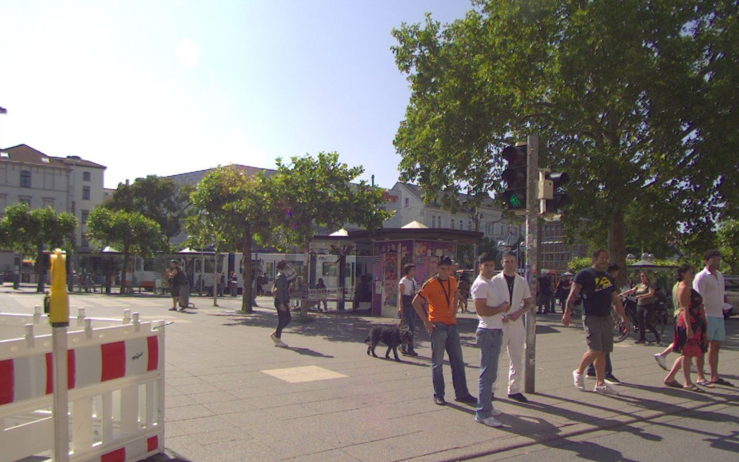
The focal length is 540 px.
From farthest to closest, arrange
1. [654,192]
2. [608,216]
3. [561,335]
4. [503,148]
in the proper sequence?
[608,216]
[654,192]
[561,335]
[503,148]

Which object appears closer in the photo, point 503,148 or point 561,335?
point 503,148

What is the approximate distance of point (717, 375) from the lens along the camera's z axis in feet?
28.0

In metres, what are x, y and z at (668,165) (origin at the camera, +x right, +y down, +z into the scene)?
(11.28, -2.33, 21.82)

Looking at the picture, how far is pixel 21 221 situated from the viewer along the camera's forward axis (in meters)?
33.4

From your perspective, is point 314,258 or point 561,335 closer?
point 561,335

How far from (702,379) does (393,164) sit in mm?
19898

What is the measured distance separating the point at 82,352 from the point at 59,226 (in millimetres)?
35489

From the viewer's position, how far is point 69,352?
3.40 m

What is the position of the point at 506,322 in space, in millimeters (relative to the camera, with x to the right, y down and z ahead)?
(1670, 1083, 6749)

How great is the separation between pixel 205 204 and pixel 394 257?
647 centimetres

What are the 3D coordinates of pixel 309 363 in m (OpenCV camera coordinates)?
(-0.98, 2.06, 8.53)

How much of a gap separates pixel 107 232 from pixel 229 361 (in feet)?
90.7

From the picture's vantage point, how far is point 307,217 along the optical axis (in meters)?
16.3

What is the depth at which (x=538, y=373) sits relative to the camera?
27.4 ft

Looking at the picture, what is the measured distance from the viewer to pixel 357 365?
838 centimetres

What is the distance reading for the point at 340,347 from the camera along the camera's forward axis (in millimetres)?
10370

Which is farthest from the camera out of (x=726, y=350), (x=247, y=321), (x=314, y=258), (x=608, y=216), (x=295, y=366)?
(x=314, y=258)

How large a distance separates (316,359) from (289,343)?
2092mm

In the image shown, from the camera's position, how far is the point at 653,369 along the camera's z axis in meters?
9.31

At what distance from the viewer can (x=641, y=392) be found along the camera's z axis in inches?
289

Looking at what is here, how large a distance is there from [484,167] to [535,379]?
21.5m

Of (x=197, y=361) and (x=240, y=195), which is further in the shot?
(x=240, y=195)
